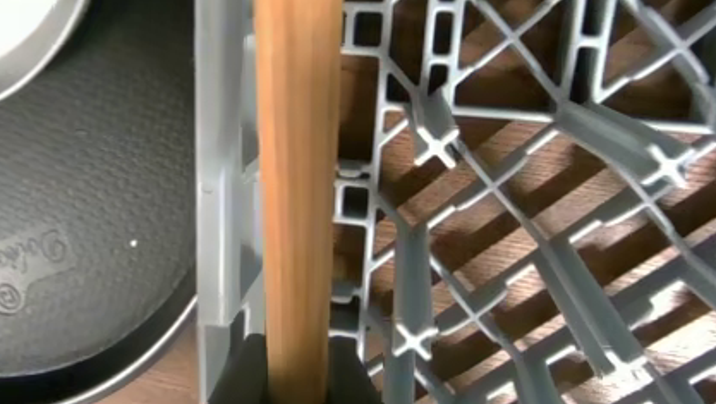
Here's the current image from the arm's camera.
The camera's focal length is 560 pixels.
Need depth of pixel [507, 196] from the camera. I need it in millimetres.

225

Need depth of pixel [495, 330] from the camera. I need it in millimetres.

249

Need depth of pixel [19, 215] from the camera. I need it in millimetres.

260

